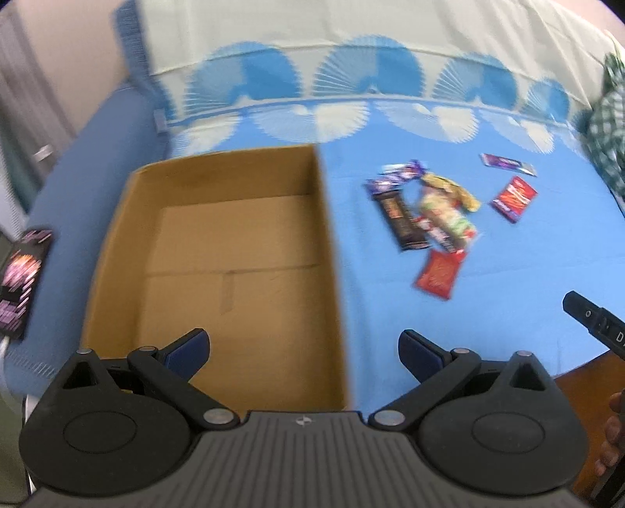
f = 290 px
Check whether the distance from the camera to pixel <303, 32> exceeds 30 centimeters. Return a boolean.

True

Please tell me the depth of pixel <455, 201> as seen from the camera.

About 45.5 centimeters.

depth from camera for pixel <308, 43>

About 49.1 centimeters.

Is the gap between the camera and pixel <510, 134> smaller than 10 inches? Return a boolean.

False

